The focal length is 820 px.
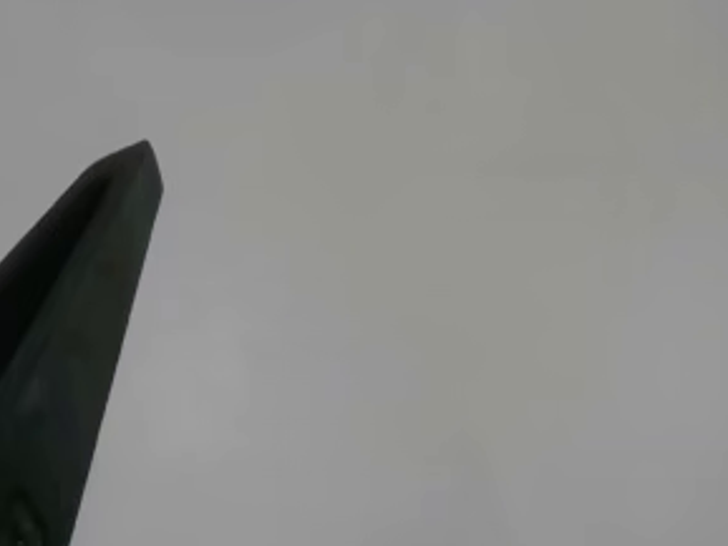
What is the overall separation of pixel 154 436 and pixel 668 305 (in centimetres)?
18.1

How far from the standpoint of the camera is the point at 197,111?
372 millimetres

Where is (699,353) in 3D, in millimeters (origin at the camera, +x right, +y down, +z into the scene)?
(114, 27, 275)

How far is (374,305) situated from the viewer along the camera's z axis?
0.967ft

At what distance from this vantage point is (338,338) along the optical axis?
286 millimetres

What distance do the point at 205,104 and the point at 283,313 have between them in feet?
0.431

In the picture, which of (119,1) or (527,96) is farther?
(119,1)

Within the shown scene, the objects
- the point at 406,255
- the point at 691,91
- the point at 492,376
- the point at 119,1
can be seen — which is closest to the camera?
the point at 492,376

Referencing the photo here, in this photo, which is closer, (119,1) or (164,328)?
(164,328)

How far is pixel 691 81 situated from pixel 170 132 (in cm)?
24.5

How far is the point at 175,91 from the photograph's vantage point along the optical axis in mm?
383

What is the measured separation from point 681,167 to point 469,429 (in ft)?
0.518

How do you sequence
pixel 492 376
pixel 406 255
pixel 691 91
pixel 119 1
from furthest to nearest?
pixel 119 1 → pixel 691 91 → pixel 406 255 → pixel 492 376

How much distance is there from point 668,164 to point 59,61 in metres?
0.293

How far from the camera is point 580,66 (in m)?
0.387

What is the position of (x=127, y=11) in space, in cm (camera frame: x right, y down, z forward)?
(-12.6, -14.0, 43.1)

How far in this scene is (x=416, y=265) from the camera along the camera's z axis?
1.003ft

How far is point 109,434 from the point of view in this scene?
265 mm

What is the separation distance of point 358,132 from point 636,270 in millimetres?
134

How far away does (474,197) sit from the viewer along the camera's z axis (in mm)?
329

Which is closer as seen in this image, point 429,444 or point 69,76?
point 429,444

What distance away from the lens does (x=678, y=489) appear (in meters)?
0.244

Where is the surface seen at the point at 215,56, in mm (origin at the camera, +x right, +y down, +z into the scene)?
(-73, -108, 401)
